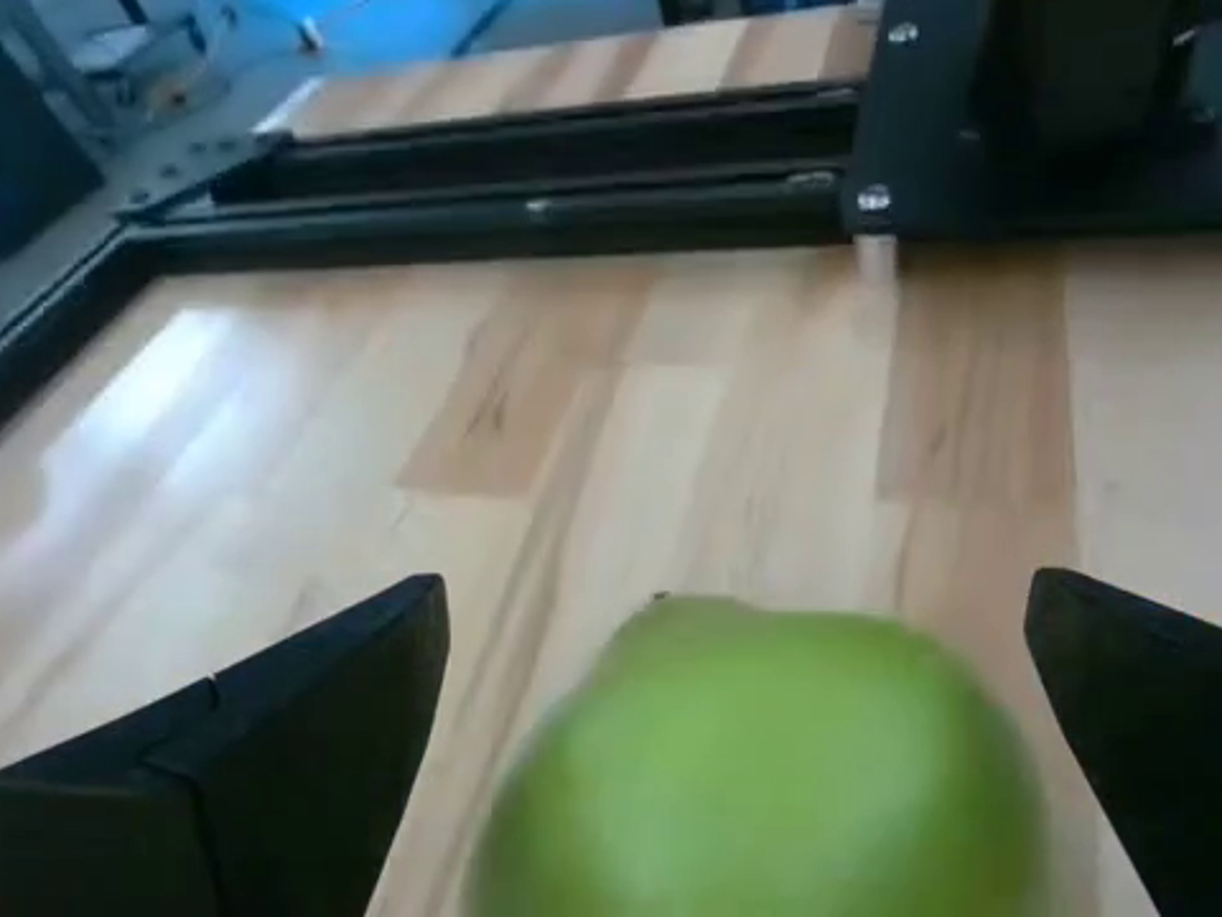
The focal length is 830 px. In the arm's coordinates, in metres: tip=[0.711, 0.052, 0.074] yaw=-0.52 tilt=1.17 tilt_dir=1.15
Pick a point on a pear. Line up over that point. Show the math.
Pear: at (770, 762)
Spot straight below the gripper: (742, 630)
Error right in the picture ≈ 0.002 m
Error up in the picture ≈ -0.021 m
Picture right, in the arm's axes = (cos(yaw), sin(yaw)) = (cos(-0.52), sin(-0.52)) = (0.868, -0.497)
Picture up, in the arm's axes = (-sin(yaw), cos(yaw)) = (0.497, 0.868)
Move = error right * picture right + error up * picture up = 0.002 * (0.868, -0.497) + (-0.021) * (0.497, 0.868) = (-0.009, -0.019) m
Goal = tip + move = (0.711, 0.052) + (-0.009, -0.019) = (0.702, 0.033) m
Distance to move = sqrt((-0.009)^2 + (-0.019)^2) = 0.021 m
Lined up before moving (within 0.02 m)? 0.021 >= 0.02, so no
